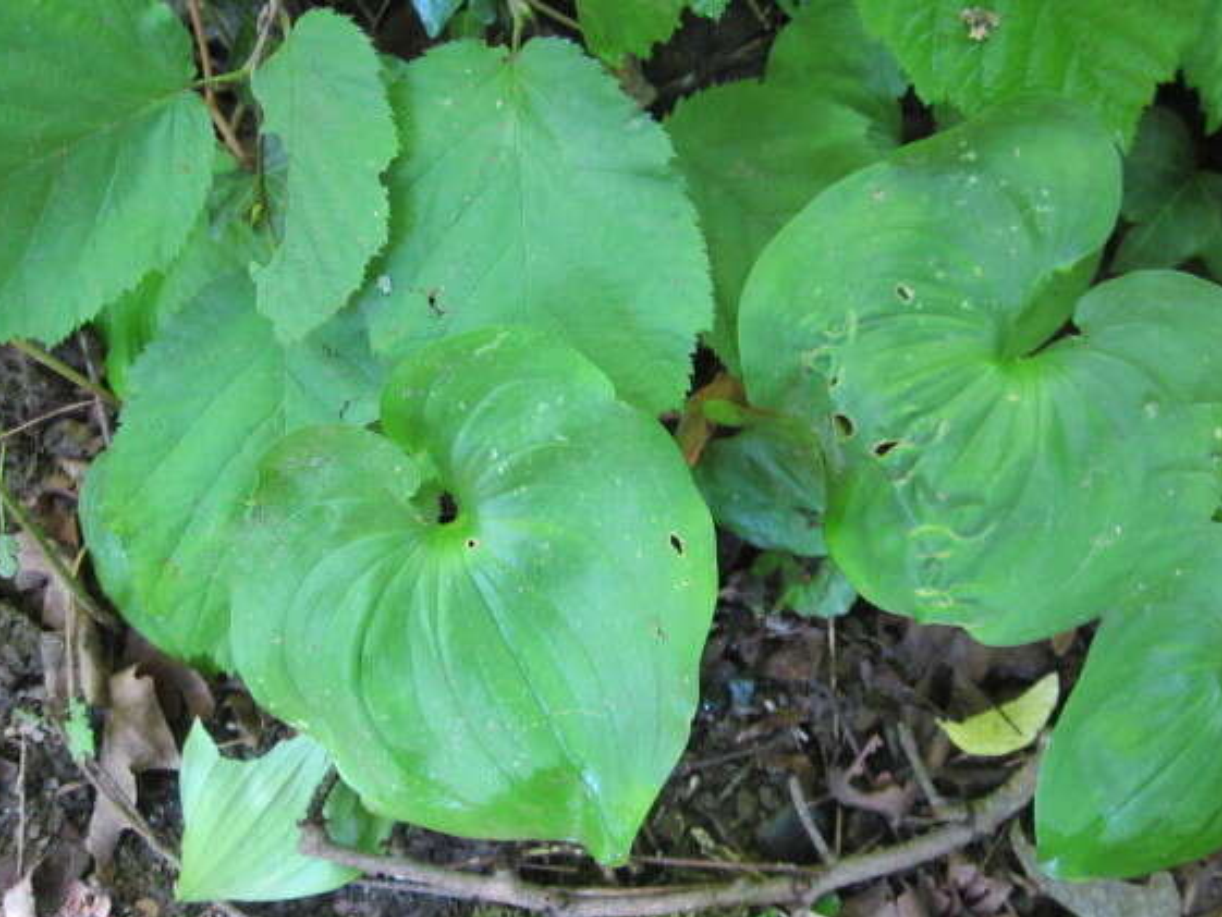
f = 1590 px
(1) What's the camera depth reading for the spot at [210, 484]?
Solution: roughly 329 millimetres
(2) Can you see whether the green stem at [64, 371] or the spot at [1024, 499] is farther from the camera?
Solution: the green stem at [64, 371]
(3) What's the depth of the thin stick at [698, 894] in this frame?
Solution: roughly 351 millimetres
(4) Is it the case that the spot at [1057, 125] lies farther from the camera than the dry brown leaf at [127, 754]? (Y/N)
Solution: N
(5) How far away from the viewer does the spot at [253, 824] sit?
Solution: roughly 348 millimetres
